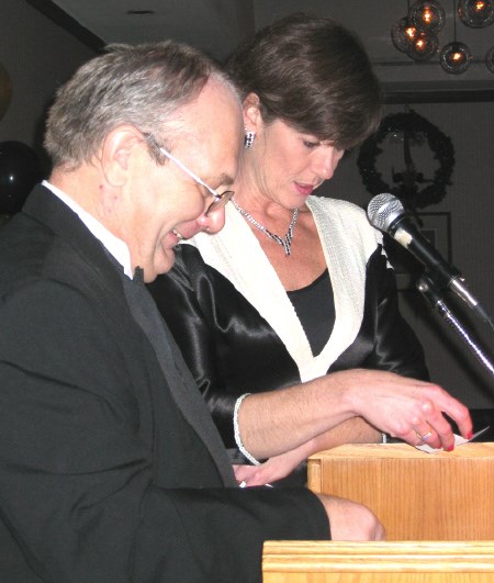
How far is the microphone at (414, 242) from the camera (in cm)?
162.7
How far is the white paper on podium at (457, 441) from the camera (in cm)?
163.2
